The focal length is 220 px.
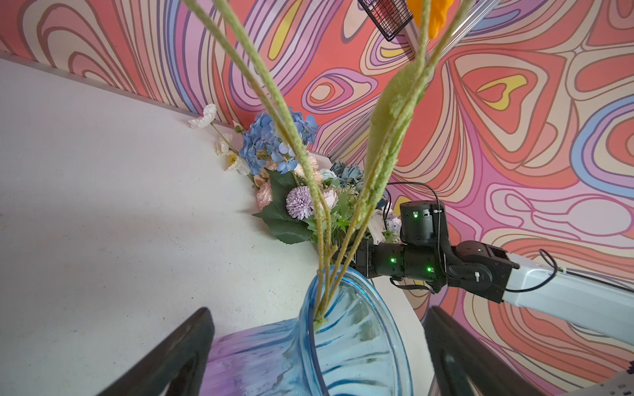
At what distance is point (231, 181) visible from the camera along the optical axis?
1.484 ft

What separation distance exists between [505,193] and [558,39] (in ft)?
1.245

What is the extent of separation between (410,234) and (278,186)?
0.261 metres

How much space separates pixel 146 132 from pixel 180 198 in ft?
0.438

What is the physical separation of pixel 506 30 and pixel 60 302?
40.32 inches

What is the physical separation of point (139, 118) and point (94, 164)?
124mm

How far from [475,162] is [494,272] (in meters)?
0.446

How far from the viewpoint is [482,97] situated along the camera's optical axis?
648mm

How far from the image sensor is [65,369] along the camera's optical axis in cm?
19.2

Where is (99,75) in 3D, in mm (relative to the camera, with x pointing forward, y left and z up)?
(383, 382, 194)

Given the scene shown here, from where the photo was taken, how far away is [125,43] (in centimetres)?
37.0

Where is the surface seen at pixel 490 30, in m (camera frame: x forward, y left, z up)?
(0.645, -0.502, 0.448)

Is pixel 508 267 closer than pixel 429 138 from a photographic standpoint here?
Yes

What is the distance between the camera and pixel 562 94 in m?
0.546

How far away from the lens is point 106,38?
1.165 ft

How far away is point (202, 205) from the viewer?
0.374m

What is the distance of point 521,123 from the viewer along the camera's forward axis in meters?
0.591

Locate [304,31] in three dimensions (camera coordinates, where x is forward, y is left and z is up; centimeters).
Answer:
(50.0, 3.3, 34.5)

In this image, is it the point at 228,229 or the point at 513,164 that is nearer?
the point at 228,229

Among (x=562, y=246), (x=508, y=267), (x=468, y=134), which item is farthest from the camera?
(x=468, y=134)

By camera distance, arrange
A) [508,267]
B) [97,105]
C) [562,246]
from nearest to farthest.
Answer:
[508,267]
[97,105]
[562,246]

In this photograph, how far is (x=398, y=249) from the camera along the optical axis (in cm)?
39.2

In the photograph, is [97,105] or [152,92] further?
[152,92]
